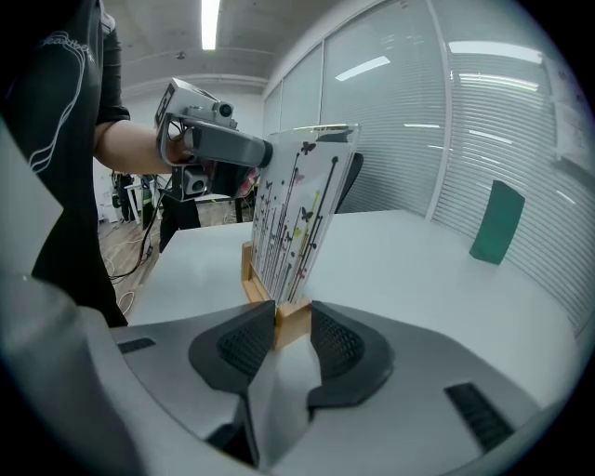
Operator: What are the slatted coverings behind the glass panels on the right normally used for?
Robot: Blocking light and giving privacy
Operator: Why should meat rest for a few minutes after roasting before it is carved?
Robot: Resting lets the juices settle back through the meat, so less runs out when it is cut.
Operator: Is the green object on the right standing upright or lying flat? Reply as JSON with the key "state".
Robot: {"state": "upright"}
Operator: Pick the farther one: point (375, 123) or the spot at (300, 209).
Robot: Point (375, 123) is further away.
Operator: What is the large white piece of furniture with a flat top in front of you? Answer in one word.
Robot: Table
